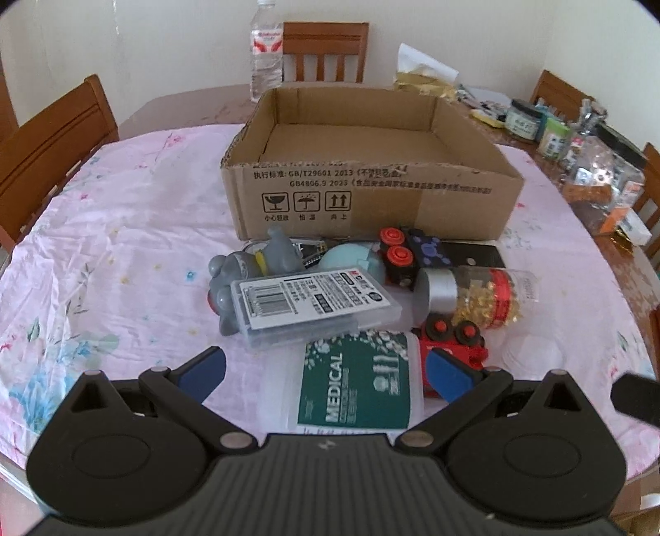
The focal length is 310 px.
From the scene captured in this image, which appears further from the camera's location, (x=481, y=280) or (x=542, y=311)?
(x=542, y=311)

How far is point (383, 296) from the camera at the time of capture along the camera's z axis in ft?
0.57

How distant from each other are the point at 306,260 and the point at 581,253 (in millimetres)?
327

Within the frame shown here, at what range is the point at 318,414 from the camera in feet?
0.44

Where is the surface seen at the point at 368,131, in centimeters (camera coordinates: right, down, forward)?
(5.9, -20.8, 40.2)

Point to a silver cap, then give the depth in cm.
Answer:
[438, 294], 18.6 cm

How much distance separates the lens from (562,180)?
1.299 ft

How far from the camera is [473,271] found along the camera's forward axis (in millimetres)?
196

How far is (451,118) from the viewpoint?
347 millimetres

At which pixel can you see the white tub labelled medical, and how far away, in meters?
(357,388), 0.143 meters

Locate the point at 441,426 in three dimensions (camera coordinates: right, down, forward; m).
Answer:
(0.027, 0.036, 0.063)

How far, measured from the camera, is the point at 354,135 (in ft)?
1.28

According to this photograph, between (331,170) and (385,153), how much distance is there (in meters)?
0.18

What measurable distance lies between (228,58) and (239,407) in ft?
4.50

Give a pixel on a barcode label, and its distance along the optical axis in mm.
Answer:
[314, 307], 160 mm

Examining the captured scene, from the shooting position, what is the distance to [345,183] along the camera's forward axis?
0.719 ft

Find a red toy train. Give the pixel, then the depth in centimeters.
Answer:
[453, 338], 18.0 centimeters

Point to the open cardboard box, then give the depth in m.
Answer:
(372,186), 0.222 m

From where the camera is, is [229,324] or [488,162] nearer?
[229,324]

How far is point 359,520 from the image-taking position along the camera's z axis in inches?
1.49

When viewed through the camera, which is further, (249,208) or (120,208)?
(120,208)

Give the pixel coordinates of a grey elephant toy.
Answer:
(243, 276)

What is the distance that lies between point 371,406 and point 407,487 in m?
0.10
